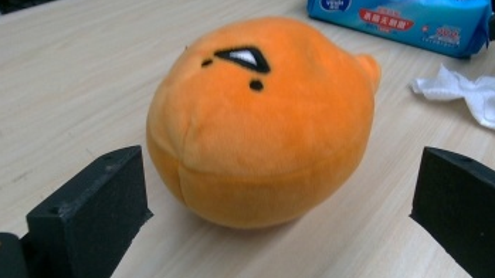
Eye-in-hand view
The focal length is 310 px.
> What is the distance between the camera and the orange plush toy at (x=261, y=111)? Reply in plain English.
The orange plush toy at (x=261, y=111) sits 12.7 cm from the camera.
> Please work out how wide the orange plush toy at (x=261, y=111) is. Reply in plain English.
To fit around the orange plush toy at (x=261, y=111), the fingers should spread 10.2 cm.
